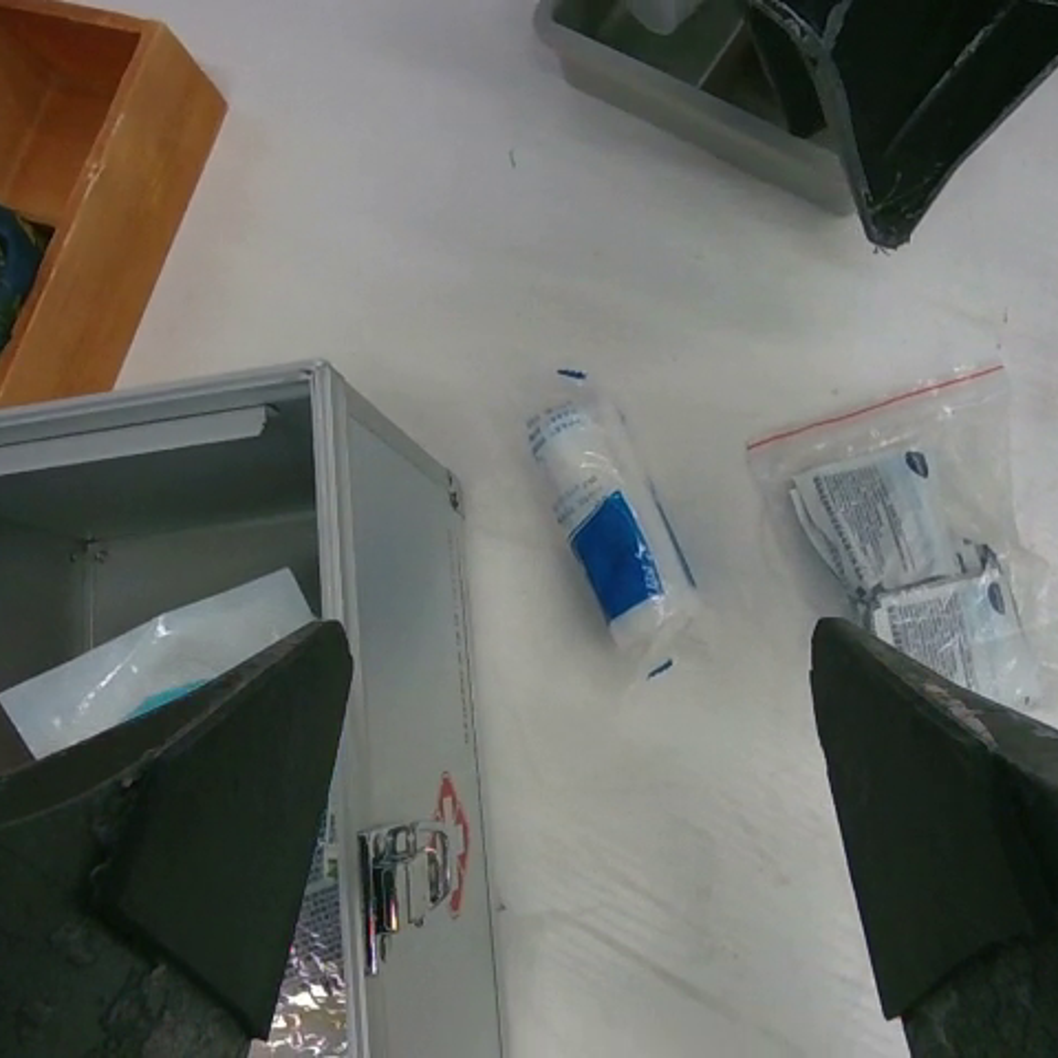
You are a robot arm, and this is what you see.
Query: how wide would u say the blue label @ x=611, y=549 is
Round it.
Result: ~2 centimeters
Query: If you measured from the camera, would the blue label @ x=611, y=549 or the metal latch be closer?
Result: The metal latch
Query: Quick one: depth of the grey tray @ x=695, y=82? Round it.
Result: ~31 centimeters
Query: How long is the blue label @ x=611, y=549 please? Round it.
Result: ~3 centimeters
